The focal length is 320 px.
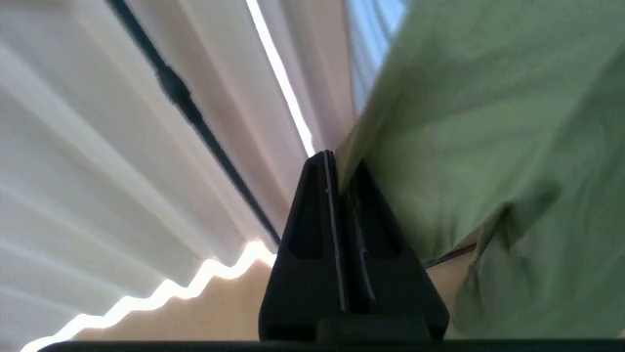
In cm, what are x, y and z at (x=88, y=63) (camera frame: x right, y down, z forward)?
(-42.4, -22.2, 61.5)

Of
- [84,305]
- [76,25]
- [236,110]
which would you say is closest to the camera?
[76,25]

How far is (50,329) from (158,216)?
682mm

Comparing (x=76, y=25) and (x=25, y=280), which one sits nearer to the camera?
(x=76, y=25)

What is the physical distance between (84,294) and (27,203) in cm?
45.7

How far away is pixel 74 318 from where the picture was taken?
1148 millimetres

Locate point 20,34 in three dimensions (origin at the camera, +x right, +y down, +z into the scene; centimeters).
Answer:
(-51.2, -25.5, 56.9)

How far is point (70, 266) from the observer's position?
37.86 inches

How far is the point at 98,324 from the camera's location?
1.223 meters

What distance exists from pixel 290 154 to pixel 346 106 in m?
0.214

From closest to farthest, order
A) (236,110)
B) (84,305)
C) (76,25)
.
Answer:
(76,25) < (236,110) < (84,305)

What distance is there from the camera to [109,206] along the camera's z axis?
0.864 meters

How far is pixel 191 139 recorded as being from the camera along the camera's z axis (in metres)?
0.794

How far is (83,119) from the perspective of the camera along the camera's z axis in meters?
0.695

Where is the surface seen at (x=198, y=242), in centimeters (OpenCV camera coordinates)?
(-35.5, 21.5, 104.3)

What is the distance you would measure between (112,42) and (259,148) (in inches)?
16.01

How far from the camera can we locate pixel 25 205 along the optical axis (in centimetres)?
77.7

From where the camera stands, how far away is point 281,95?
801 mm

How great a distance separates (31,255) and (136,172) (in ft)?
1.362

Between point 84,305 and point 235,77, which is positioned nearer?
point 235,77

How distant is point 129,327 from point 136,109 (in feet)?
2.893

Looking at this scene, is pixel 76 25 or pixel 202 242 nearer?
pixel 76 25

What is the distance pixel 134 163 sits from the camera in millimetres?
796
